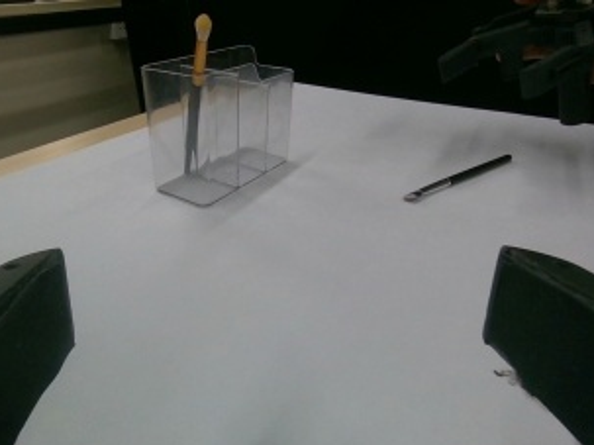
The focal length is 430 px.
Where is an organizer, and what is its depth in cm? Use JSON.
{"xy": [218, 120], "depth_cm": 31.2}
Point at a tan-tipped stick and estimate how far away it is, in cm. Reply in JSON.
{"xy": [198, 71], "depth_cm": 31.2}
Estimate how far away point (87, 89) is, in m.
1.675
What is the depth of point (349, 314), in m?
0.235
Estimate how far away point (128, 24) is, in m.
1.319
